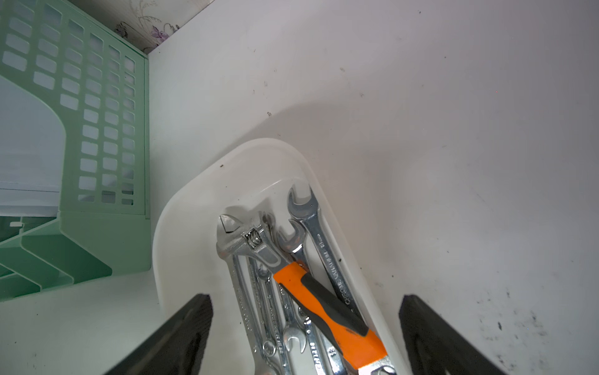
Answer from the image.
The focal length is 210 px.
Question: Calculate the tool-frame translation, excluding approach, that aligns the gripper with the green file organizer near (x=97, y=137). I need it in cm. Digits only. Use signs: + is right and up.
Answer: (-25.4, 2.3)

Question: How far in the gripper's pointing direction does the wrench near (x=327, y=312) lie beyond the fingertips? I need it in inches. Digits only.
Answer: 1.7

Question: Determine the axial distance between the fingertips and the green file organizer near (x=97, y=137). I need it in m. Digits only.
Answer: 0.194

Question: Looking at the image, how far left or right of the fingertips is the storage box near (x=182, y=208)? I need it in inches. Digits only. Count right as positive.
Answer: -4.5

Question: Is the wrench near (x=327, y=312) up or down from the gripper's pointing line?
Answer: down

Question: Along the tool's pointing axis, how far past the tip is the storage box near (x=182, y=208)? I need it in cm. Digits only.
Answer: 10.8

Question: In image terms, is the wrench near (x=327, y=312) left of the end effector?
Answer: No

